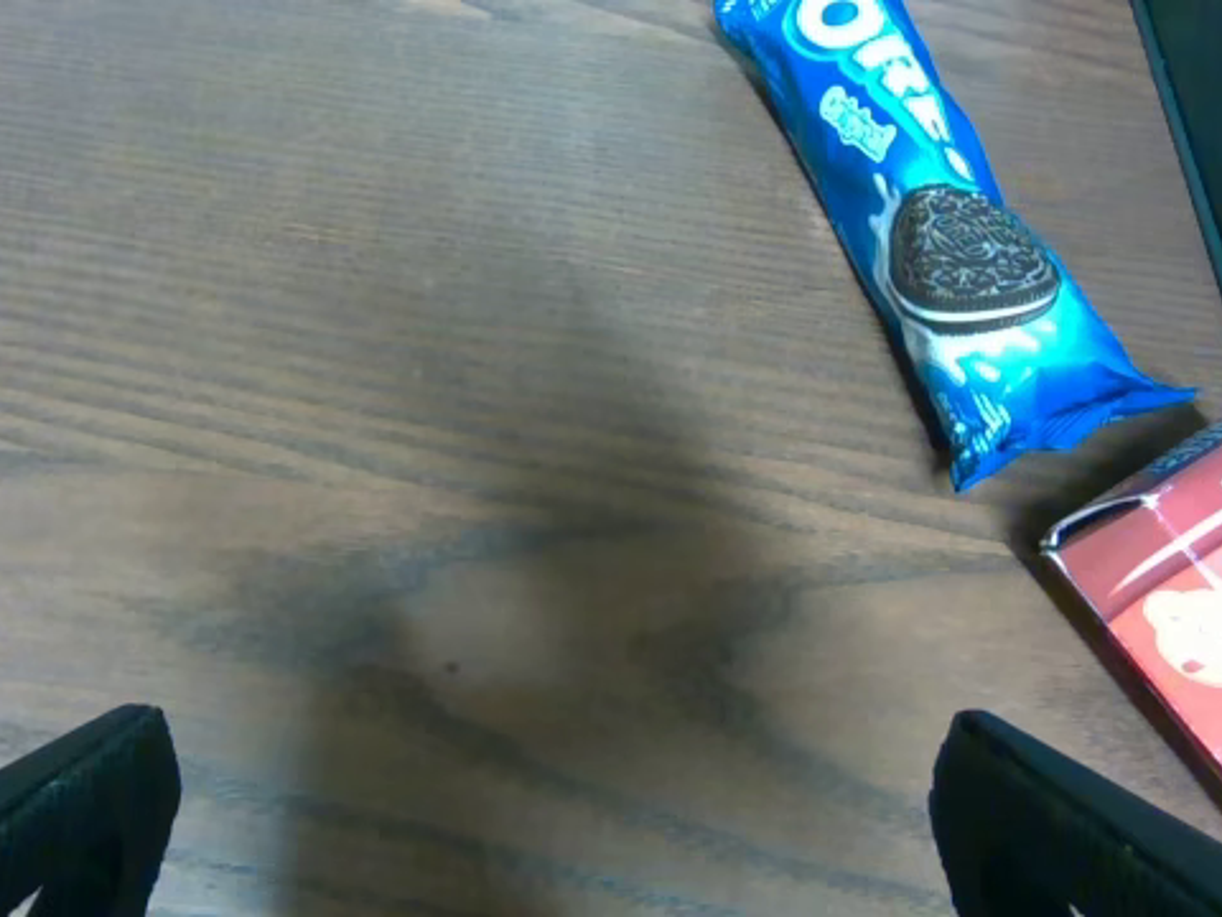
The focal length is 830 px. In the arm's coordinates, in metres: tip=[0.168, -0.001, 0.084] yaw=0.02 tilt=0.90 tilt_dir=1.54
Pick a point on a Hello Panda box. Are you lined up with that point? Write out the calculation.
Hello Panda box: at (1207, 556)
Where the gripper would land if lowered straight down: (514, 799)
Gap right in the image: about 0.146 m
Gap up in the image: about 0.047 m
Image right, in the arm's axes = (cos(yaw), sin(yaw)) = (cos(0.02), sin(0.02)) = (1.000, 0.020)
Image up, in the arm's axes = (-sin(yaw), cos(yaw)) = (-0.020, 1.000)
Move = gap right * image right + gap up * image up = 0.146 * (1.000, 0.020) + 0.047 * (-0.020, 1.000) = (0.145, 0.050) m
Goal = tip + move = (0.168, -0.001) + (0.145, 0.050) = (0.313, 0.049) m
Length of the move = sqrt(0.145^2 + 0.050^2) = 0.153 m
Lined up (within 0.02 m)? 0.153 >= 0.02, so no
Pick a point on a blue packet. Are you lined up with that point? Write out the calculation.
Blue packet: at (1019, 360)
Where the gripper would land if lowered straight down: (514, 799)
Gap right in the image: about 0.118 m
Gap up in the image: about 0.097 m
Image right, in the arm's axes = (cos(yaw), sin(yaw)) = (cos(0.02), sin(0.02)) = (1.000, 0.020)
Image up, in the arm's axes = (-sin(yaw), cos(yaw)) = (-0.020, 1.000)
Move = gap right * image right + gap up * image up = 0.118 * (1.000, 0.020) + 0.097 * (-0.020, 1.000) = (0.116, 0.099) m
Goal = tip + move = (0.168, -0.001) + (0.116, 0.099) = (0.284, 0.098) m
Length of the move = sqrt(0.116^2 + 0.099^2) = 0.153 m
Lined up (within 0.02 m)? 0.153 >= 0.02, so no
